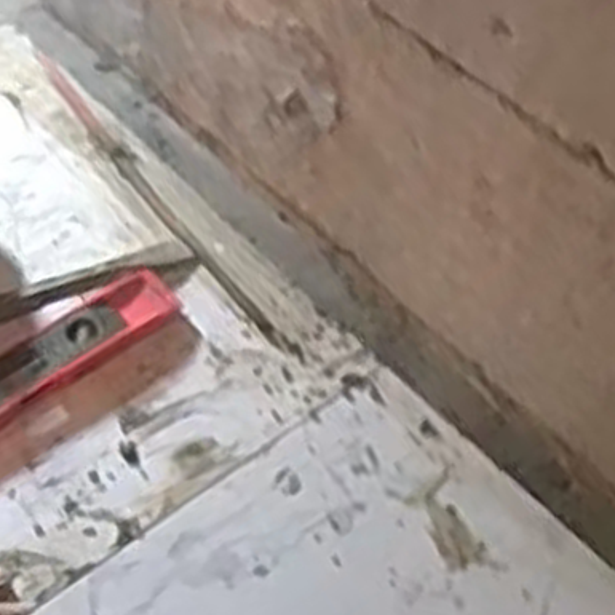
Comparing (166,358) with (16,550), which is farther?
(166,358)

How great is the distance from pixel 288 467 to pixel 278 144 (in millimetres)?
219

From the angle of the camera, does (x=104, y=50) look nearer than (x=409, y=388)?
No

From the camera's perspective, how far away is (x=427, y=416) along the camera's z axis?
790 mm

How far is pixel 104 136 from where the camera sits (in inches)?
36.34

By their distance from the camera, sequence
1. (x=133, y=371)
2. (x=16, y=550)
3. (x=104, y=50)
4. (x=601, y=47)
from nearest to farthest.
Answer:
(x=601, y=47)
(x=16, y=550)
(x=133, y=371)
(x=104, y=50)

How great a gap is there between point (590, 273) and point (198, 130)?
0.356 meters

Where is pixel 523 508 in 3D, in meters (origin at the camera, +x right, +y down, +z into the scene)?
(0.128, 0.120, 0.759)

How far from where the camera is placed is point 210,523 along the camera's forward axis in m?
0.739

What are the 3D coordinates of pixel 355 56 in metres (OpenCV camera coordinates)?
(0.027, -0.143, 0.731)

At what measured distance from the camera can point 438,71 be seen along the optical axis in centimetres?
68.5

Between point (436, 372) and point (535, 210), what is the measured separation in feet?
0.535

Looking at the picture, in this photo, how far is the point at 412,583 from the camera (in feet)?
2.367

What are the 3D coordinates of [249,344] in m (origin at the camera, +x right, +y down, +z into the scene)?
(-0.037, 0.024, 0.816)

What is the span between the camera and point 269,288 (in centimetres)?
84.3

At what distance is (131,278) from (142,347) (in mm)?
53

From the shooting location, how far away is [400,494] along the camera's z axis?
756mm

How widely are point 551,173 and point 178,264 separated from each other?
11.44 inches

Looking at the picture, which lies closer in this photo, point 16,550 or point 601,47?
point 601,47

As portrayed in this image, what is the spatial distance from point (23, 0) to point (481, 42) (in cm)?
49.8

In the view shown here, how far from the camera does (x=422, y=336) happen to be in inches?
32.88

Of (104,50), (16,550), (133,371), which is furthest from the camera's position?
(104,50)

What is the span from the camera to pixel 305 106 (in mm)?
797
